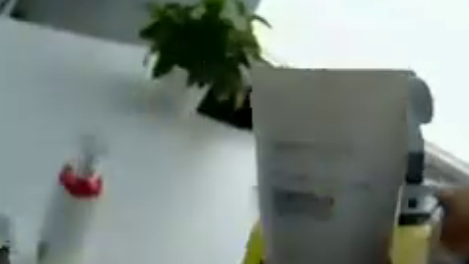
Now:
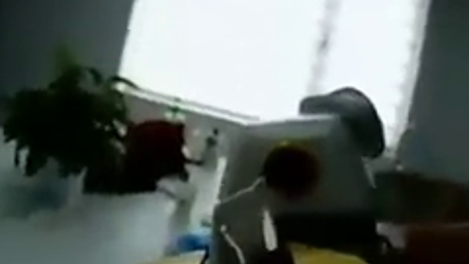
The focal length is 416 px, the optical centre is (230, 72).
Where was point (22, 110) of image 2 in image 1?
[164, 19]
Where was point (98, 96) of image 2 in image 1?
[238, 26]
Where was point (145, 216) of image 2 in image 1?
[249, 147]
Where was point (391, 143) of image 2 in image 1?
out of view
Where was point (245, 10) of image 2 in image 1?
out of view
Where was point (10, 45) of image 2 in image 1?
out of view
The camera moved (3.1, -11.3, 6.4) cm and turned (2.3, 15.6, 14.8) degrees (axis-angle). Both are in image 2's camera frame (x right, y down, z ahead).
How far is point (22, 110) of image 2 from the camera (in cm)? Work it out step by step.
Same point in image 1: (164, 19)
Lens distortion: too large to triangulate
Estimated depth ≈ 96.8 cm
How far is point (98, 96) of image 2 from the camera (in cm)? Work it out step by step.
Same point in image 1: (238, 26)
Lens distortion: too large to triangulate
Estimated depth ≈ 105.9 cm
